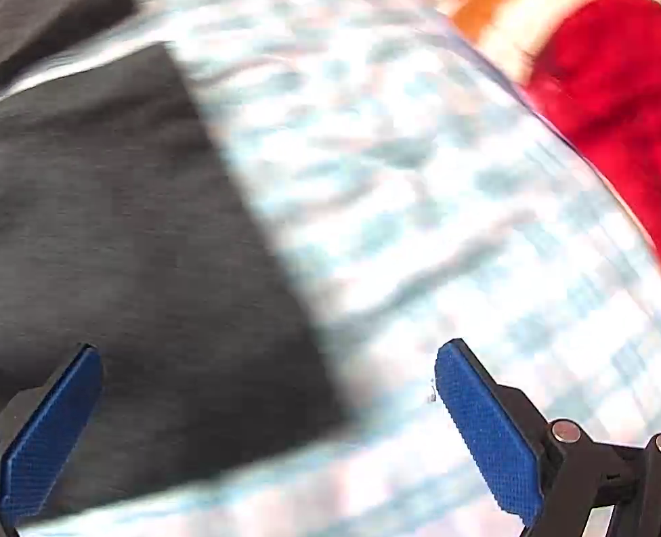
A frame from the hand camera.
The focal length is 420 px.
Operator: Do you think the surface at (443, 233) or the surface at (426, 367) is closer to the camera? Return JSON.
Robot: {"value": "surface at (426, 367)"}
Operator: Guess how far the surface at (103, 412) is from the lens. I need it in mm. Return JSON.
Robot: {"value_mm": 127}
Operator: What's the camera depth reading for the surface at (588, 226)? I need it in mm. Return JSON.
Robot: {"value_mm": 173}
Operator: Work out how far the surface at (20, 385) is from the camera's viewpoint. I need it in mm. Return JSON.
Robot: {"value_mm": 128}
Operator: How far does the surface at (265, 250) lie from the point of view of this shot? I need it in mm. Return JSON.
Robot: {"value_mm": 163}
